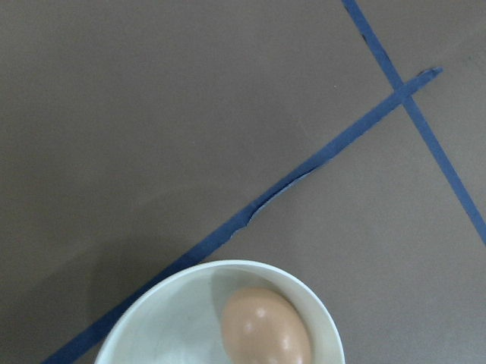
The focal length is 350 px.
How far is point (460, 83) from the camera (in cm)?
26.4
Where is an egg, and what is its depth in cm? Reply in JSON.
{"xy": [263, 331], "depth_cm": 18.5}
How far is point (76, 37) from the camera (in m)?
0.189
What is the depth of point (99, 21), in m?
0.193
